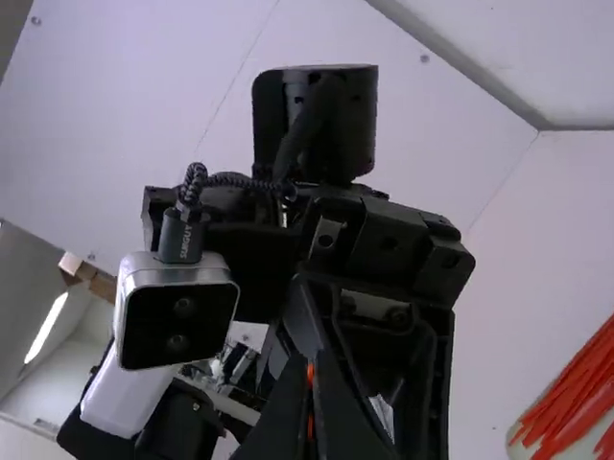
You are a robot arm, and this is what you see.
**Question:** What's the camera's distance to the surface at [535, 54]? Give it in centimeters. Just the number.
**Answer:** 61.2

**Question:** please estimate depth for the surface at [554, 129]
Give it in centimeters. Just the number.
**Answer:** 77.8

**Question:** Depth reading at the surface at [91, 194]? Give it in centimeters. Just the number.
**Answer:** 80.1

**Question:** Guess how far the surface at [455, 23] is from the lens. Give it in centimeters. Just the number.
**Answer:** 67.7

